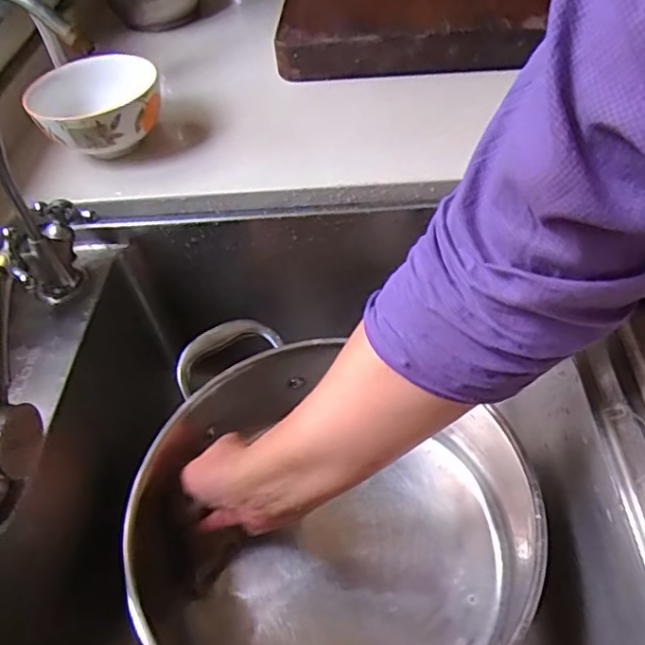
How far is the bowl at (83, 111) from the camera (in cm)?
49.9
